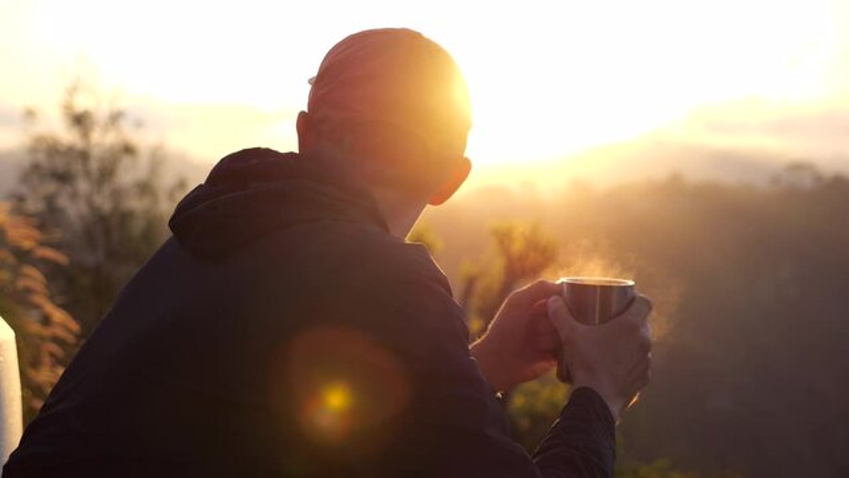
Comparing the point at (400, 292) and the metal mug at (594, 303), the smaller distance from the camera belongs to the point at (400, 292).
The depth of the point at (621, 384) is 48 inches.
The picture puts the point at (431, 307) at a depth of 41 inches.
The estimated distance from the metal mug at (594, 303) to the point at (431, 307) is 11 inches.
In this image, the depth of the point at (281, 320) is roughly 40 inches.
